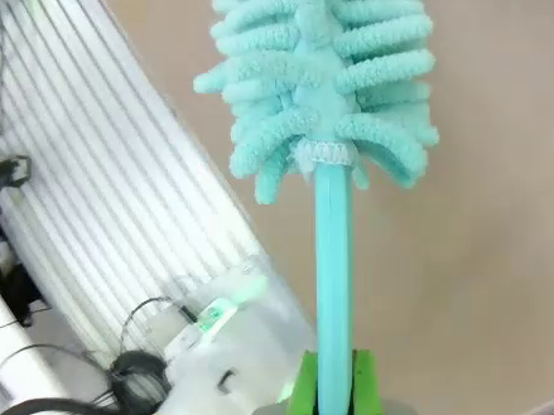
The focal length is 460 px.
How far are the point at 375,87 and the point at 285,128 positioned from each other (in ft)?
0.085

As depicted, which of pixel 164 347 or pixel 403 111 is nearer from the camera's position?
pixel 403 111

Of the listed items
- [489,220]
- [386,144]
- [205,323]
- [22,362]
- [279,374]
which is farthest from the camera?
[22,362]

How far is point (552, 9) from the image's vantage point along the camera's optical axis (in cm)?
31.7

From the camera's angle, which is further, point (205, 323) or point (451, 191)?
point (205, 323)

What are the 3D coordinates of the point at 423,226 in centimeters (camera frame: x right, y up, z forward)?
(13.5, -1.6, 40.3)

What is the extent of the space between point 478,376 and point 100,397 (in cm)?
65.8

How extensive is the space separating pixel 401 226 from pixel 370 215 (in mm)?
31

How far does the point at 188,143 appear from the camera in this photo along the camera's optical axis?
602mm

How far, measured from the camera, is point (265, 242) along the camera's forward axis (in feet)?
1.487

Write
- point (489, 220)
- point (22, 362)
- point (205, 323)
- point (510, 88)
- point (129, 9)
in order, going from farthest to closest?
point (22, 362)
point (205, 323)
point (129, 9)
point (489, 220)
point (510, 88)

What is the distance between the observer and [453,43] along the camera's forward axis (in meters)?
0.353

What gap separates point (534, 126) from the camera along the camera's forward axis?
35.0cm

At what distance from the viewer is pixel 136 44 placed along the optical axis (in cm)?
43.4

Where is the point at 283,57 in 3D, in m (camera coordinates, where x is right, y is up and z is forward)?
(0.001, 0.036, 0.106)

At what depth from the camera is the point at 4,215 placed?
29.09 inches

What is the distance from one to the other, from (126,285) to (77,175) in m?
0.192

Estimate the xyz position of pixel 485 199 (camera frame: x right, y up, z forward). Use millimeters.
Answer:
(187, 9, 380)

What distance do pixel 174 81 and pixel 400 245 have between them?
0.271 meters

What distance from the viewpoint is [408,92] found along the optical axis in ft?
0.367

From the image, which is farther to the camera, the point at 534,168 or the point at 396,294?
the point at 396,294

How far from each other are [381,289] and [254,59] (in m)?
0.360

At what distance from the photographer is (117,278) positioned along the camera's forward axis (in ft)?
2.304
